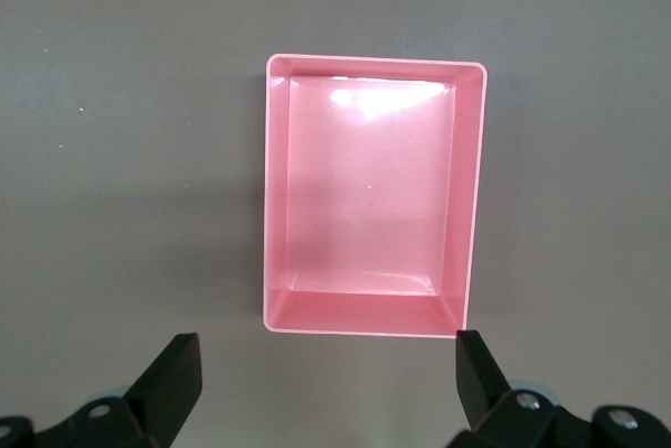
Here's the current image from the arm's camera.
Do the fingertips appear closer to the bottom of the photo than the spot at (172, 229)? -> yes
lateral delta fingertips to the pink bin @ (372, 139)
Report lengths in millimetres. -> 36 millimetres right
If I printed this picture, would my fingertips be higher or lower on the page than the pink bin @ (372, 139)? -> lower
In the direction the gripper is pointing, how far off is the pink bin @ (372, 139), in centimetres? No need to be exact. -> 43 centimetres
